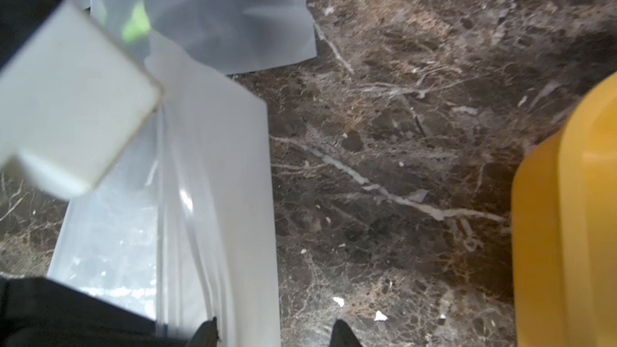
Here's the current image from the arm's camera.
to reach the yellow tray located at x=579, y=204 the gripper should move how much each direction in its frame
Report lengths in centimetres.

The move that takes the tool tip to the yellow tray, in its own frame, is 12.7 centimetres right, 3.2 centimetres up and 3.1 centimetres forward.

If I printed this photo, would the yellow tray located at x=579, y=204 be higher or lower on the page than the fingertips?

In the photo, the yellow tray located at x=579, y=204 appears higher than the fingertips.

